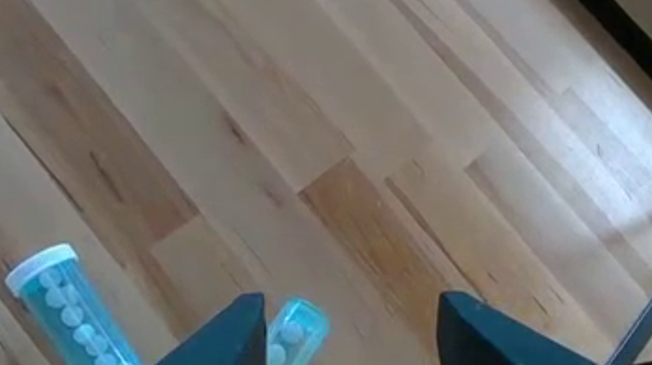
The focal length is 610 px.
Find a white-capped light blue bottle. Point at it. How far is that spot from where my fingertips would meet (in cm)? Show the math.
Where the fingertips would meet: at (363, 315), depth ≈ 10.9 cm
White-capped light blue bottle: at (49, 283), depth ≈ 22.6 cm
Forward = object depth - fingertip depth = 22.6 - 10.9 = 11.7 cm
Right of the fingertips ≈ -10.6 cm
Down from the fingertips ≈ 0.8 cm
Straight-line distance = sqrt(forward^2 + right^2 + down^2) = sqrt(11.7^2 + (-10.6)^2 + 0.8^2) = 15.8 cm
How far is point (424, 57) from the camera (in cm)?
35.9
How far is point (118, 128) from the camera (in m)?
0.279
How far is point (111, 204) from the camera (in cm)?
26.4
